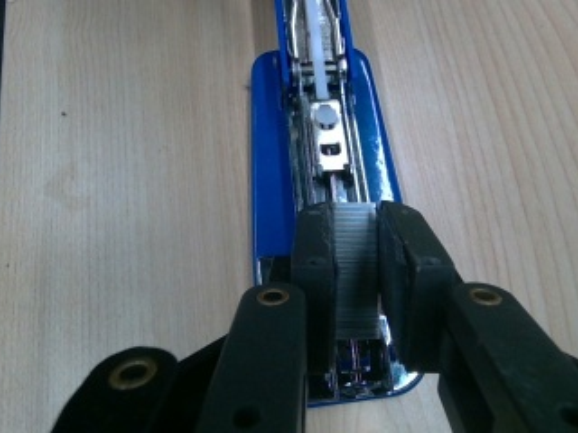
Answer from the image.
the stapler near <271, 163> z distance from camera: 5.7in
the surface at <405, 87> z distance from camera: 6.5in
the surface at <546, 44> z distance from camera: 6.7in
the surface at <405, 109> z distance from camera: 6.3in
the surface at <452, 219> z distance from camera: 5.8in
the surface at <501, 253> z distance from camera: 5.7in
